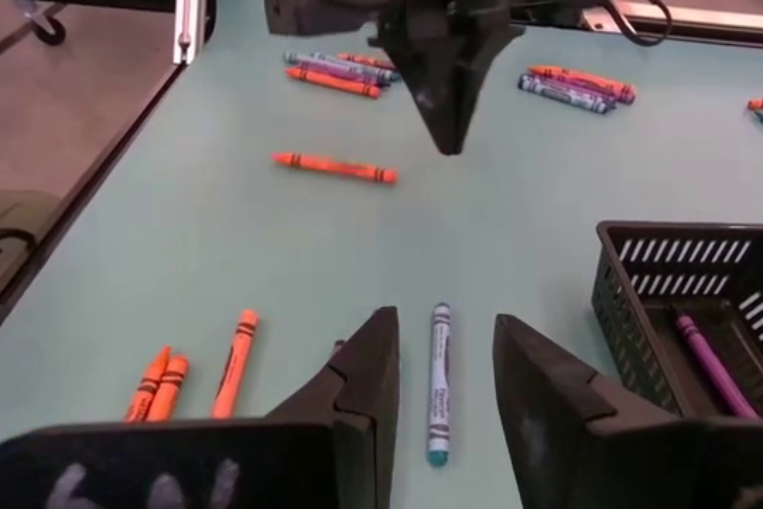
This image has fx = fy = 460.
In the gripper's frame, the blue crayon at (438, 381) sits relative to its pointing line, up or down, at 0.079 m down.
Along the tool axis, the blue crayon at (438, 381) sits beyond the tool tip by 0.088 m.
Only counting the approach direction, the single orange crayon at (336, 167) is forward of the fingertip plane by 0.226 m.
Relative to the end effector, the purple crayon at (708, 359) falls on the right.
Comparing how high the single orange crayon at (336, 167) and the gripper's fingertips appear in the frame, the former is higher.
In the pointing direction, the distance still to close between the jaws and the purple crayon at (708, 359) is 0.106 m.
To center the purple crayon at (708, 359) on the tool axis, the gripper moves 0.146 m right and 0.079 m down.
